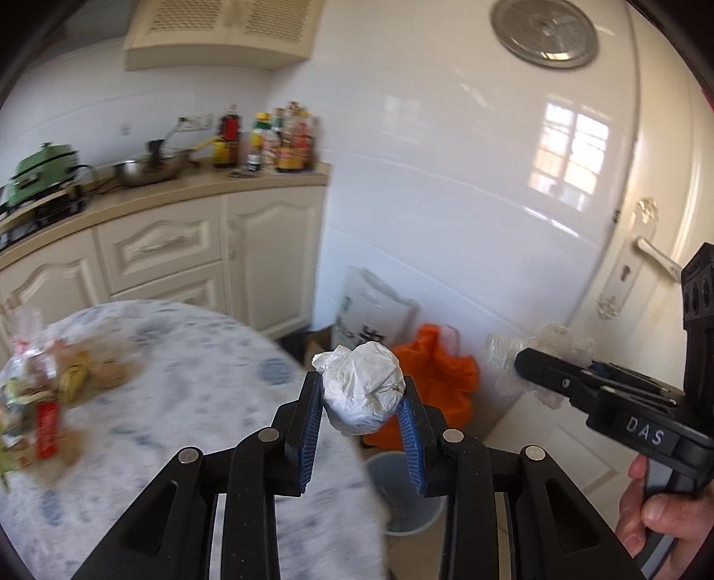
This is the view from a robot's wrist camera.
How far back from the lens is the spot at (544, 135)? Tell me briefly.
Roughly 43.8 cm from the viewpoint.
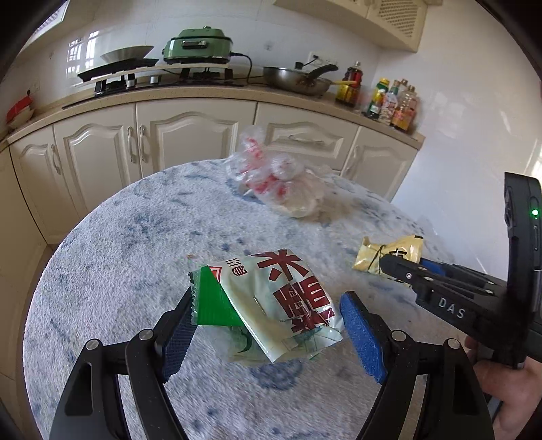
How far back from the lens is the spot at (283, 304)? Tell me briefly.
Roughly 10.6 cm from the viewpoint.
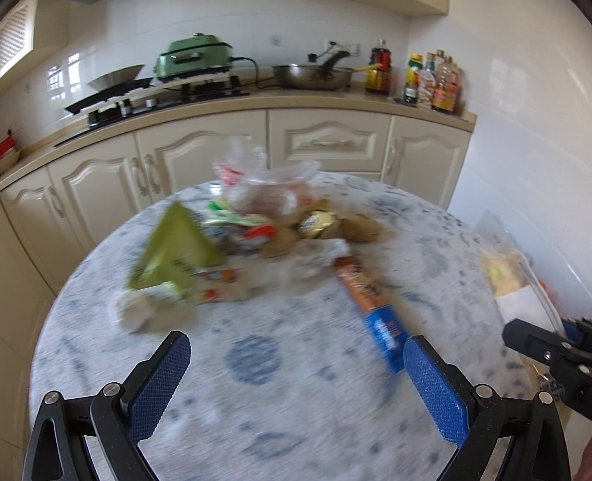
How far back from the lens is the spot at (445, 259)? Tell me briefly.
Roughly 25.7 cm from the viewpoint.
